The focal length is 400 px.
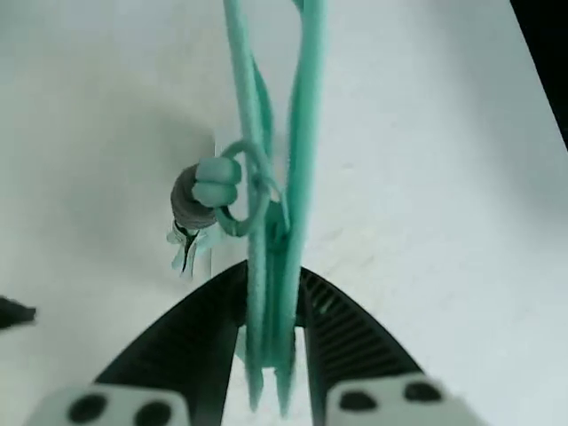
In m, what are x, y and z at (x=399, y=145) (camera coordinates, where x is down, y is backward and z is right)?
(-0.057, -0.365, 0.110)

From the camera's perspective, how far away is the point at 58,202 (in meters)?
0.277

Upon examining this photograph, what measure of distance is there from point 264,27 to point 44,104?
0.570 ft

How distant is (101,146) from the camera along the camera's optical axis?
28.7 cm

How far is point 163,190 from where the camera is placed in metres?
0.295

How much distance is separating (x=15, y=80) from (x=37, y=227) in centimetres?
10.1

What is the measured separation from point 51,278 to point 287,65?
238 mm

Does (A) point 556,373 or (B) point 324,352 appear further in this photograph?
(A) point 556,373

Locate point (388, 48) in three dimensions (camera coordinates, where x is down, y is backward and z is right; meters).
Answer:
(-0.145, -0.367, 0.099)

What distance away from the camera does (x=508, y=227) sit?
1.295 feet

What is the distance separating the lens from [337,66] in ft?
1.139

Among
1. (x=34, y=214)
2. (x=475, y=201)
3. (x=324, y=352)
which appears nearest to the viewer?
(x=324, y=352)

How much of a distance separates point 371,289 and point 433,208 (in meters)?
0.098

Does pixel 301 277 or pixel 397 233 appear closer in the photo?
pixel 301 277

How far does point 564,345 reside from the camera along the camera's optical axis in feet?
1.345

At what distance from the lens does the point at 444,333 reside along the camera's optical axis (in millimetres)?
369

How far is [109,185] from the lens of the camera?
0.287 meters

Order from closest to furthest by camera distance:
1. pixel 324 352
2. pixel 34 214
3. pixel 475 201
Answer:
pixel 324 352 → pixel 34 214 → pixel 475 201

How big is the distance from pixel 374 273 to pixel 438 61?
209mm

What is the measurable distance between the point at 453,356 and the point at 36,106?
1.300 ft

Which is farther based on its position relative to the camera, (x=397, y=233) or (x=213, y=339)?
(x=397, y=233)

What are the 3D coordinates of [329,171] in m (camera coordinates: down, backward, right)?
(-0.030, -0.337, 0.043)

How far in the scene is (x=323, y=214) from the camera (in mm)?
332
